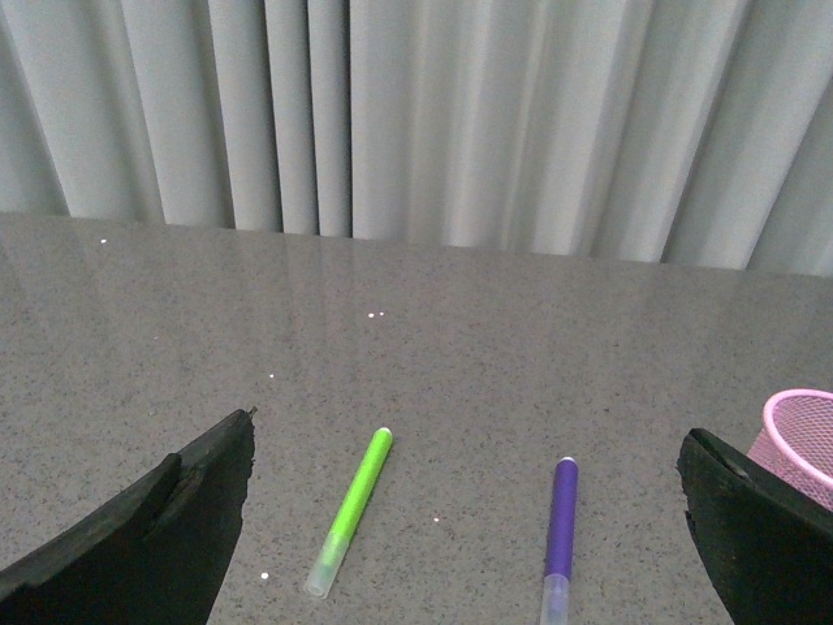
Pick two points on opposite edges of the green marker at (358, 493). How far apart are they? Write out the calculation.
Physical size ~ 12.9 cm
Edge pixels: (313, 594), (388, 429)
Size in pixels = sqrt((388 - 313)**2 + (594 - 429)**2) = 181 px
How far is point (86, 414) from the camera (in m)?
0.423
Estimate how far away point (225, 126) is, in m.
0.647
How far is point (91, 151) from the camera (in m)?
0.705
